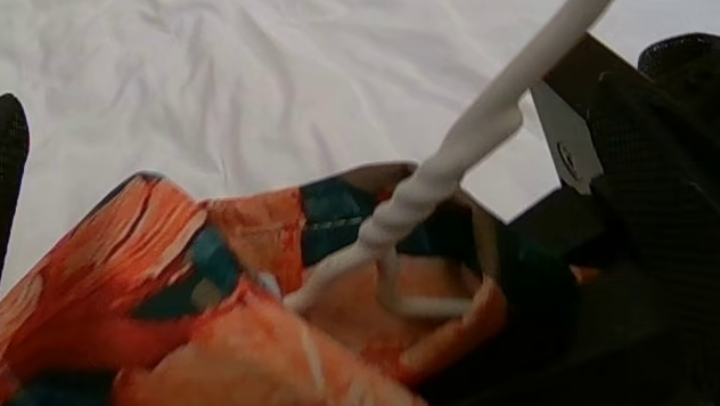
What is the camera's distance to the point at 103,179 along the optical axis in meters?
0.542

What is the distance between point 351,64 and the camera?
2.064 ft

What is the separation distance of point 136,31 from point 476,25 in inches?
11.91

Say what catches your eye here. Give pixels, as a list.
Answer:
- shirt (220, 394)
- hanger (572, 30)

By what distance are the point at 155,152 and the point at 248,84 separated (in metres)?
0.100

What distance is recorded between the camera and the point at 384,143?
0.574 metres

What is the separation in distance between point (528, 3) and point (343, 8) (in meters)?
0.164

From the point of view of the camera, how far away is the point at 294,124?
582mm

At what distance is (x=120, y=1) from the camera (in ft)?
2.195

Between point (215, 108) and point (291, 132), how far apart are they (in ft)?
0.220

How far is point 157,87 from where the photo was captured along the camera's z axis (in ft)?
1.979

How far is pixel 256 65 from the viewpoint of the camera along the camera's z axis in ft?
2.038

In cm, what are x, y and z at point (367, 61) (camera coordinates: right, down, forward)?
(0.5, -12.0, 63.2)

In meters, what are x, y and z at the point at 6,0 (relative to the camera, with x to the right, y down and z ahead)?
(-0.341, -0.195, 0.666)

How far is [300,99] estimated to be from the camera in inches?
23.54
